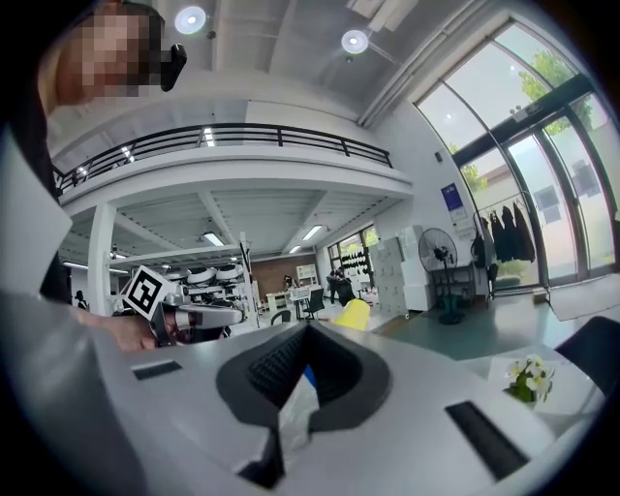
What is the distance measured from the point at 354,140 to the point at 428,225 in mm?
2380

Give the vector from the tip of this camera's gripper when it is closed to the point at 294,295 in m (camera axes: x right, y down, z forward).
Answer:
(-0.553, 1.357, 4.154)

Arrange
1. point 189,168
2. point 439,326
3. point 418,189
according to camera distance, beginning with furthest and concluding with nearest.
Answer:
point 418,189 > point 439,326 > point 189,168

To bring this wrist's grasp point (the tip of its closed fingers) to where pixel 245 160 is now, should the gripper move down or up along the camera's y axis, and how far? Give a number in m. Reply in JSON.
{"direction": "up", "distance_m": 1.168}

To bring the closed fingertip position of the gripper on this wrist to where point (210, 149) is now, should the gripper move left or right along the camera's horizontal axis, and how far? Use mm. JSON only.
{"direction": "left", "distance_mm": 1245}

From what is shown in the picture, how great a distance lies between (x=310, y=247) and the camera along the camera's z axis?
5213 mm

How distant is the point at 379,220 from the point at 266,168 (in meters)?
3.214

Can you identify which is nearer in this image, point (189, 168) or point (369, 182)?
point (189, 168)

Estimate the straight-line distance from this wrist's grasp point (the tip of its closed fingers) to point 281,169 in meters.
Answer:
1.981

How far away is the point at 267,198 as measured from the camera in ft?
8.325

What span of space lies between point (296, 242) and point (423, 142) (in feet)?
14.308

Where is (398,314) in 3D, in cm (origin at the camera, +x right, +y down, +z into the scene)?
(191.6, 146.7, 285.2)

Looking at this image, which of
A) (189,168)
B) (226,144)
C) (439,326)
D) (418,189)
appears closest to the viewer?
(189,168)

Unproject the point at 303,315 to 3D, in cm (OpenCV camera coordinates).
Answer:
(-31.1, 209.0, 436.6)

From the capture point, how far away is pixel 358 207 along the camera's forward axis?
148.06 inches

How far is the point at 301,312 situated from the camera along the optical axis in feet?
14.396

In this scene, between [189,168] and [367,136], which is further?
[367,136]

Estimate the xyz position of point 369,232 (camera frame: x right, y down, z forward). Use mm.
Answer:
(1797, -556, 4478)

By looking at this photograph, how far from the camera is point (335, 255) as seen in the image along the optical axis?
5092 mm

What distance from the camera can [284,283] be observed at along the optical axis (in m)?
4.919

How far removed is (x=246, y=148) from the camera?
1.513m

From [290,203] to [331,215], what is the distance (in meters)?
1.443

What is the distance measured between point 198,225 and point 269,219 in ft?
5.502

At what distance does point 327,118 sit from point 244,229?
11.620 feet

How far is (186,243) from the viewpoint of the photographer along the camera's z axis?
3433 millimetres

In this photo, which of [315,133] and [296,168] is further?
[315,133]

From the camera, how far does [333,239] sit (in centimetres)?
513.0
